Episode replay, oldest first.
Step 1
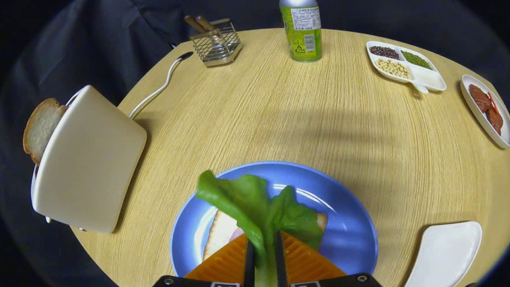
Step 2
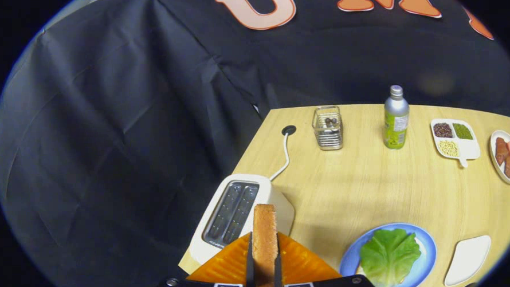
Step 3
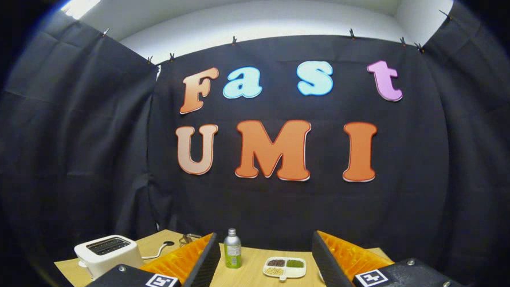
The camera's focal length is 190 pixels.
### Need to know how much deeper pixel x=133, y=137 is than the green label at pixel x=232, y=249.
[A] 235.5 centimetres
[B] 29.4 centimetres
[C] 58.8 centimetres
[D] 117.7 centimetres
[C]

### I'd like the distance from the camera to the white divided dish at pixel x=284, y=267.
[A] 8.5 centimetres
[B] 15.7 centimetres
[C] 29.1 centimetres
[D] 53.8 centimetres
[D]

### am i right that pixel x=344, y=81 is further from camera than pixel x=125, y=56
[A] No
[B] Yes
[A]

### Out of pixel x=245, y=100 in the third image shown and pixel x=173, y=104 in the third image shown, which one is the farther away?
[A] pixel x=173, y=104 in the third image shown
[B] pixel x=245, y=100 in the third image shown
[A]

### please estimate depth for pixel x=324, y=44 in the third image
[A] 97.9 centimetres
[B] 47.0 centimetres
[A]

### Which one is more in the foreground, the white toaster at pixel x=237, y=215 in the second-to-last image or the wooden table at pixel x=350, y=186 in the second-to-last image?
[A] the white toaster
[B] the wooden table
[A]

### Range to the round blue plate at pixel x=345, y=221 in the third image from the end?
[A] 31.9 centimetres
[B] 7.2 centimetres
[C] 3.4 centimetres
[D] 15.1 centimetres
[D]

